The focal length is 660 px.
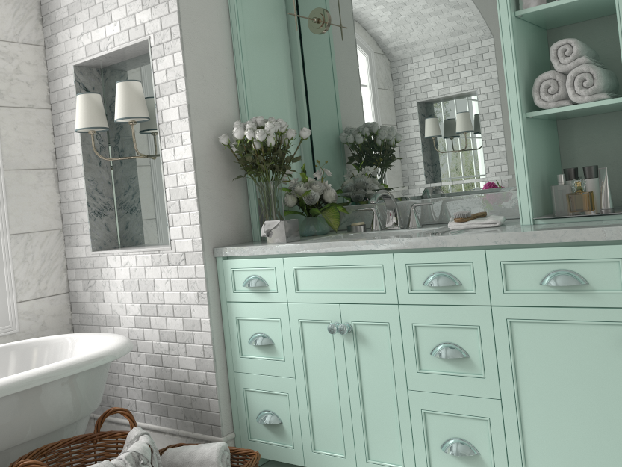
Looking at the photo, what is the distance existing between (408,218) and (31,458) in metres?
2.01

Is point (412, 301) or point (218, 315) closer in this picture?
point (412, 301)

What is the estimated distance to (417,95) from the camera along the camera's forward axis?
336 cm

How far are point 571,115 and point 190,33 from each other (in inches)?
74.1

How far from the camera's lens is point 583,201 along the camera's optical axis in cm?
1279

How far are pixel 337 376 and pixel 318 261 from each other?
51cm

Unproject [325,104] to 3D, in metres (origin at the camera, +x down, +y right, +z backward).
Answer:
(-0.74, 0.08, -3.73)

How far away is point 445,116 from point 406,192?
0.44 m

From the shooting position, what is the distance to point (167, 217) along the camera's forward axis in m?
3.45

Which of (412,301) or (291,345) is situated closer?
(412,301)

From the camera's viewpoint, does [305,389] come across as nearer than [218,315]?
Yes

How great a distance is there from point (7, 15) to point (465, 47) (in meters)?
2.63

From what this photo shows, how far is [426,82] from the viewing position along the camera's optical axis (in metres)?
3.32

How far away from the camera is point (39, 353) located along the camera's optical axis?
139 inches

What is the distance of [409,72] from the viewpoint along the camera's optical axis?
3.38 m

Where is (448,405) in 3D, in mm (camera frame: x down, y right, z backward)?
(674, 542, -2639)

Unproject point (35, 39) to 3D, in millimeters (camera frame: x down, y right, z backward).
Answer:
(-1165, -1653, -3958)

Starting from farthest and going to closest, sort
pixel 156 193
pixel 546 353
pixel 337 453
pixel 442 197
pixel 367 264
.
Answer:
pixel 156 193 → pixel 442 197 → pixel 337 453 → pixel 367 264 → pixel 546 353

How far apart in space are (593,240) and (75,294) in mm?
3002

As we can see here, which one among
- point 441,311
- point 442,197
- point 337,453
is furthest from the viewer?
point 442,197

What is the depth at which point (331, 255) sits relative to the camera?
297 cm

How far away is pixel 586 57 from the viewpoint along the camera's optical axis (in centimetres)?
250

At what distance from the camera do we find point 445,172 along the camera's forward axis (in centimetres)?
332
